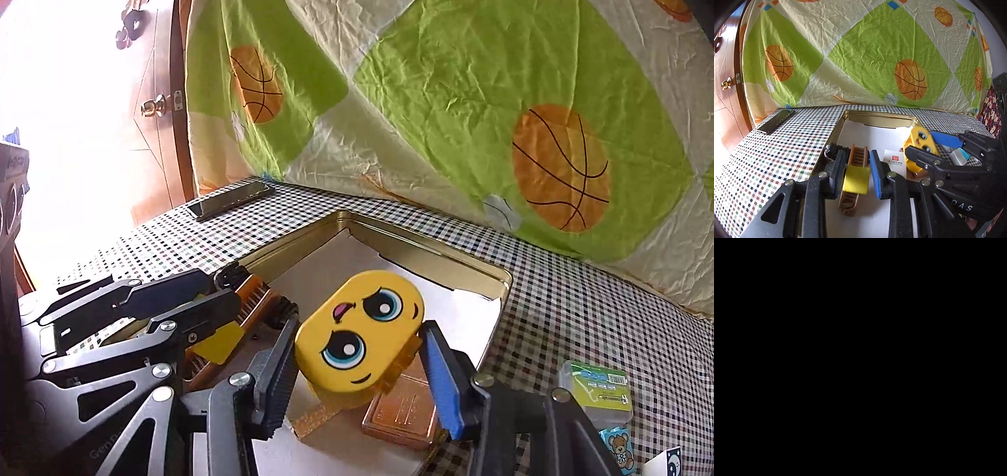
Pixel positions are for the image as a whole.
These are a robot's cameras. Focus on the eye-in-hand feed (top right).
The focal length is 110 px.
> Guess how far the brown brush near (858, 157) is from the lens. Write numbers in words.
fourteen centimetres
> Checking: how far is the spot at pixel (900, 58) from my camera right now? Write numbers in words.
thirty-two centimetres
> Let me know the depth of the white card near (892, 159). Write numbers in words.
seventeen centimetres
> Is the shallow gold tin tray near (878, 119) in front of the spot at pixel (804, 168), as seen from the camera? Answer yes or no.
no
> the depth at the basketball-print sheet near (860, 55)? Write numbers in words.
thirty-two centimetres
> The dark phone near (776, 121) vs the spot at pixel (832, 182): is the first one nearer the camera? Answer yes or no.
no
